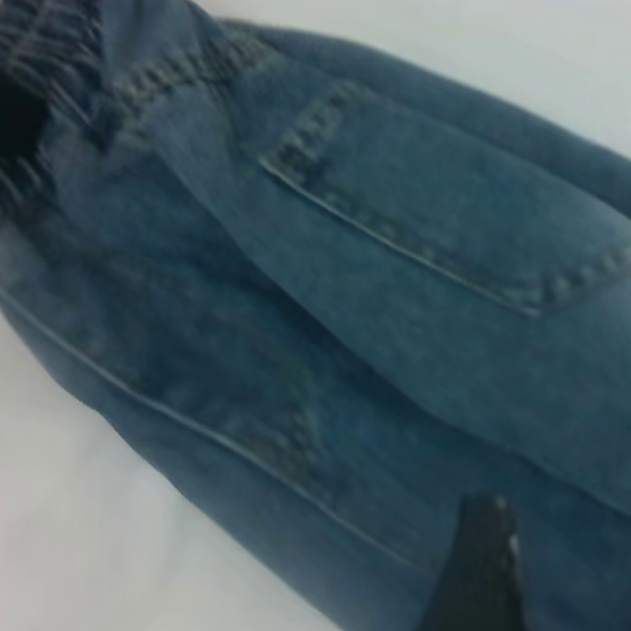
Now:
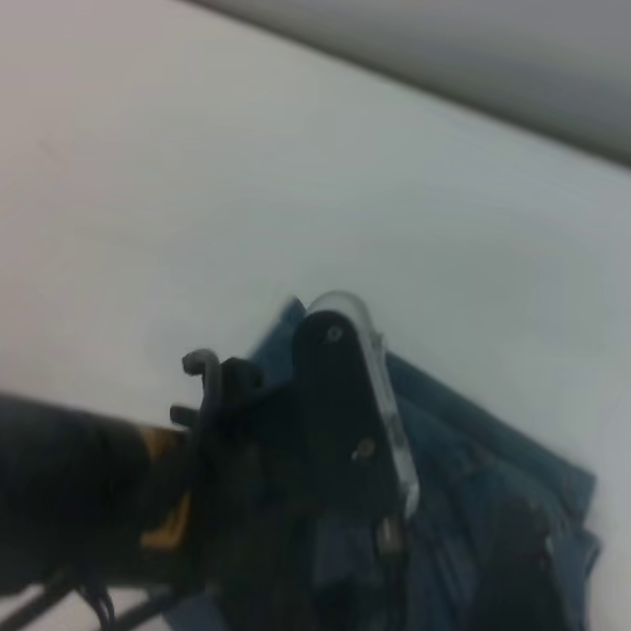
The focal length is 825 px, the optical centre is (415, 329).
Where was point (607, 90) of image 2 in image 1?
out of view
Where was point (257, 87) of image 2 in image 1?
out of view
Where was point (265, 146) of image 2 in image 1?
out of view
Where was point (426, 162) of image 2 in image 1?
out of view
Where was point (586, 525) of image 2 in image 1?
on the gripper
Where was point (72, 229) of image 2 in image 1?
out of view
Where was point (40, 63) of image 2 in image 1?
out of view
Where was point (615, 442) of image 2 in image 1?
out of view
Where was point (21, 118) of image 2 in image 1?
out of view
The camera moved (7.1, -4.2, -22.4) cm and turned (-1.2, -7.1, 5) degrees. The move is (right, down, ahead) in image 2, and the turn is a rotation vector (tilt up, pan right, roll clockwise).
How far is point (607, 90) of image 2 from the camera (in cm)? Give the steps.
In image 1: out of view, so can't triangulate
Depth by eye ~ 54.3 cm
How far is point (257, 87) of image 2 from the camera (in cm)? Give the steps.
In image 1: out of view, so can't triangulate
Depth by eye ~ 62.5 cm
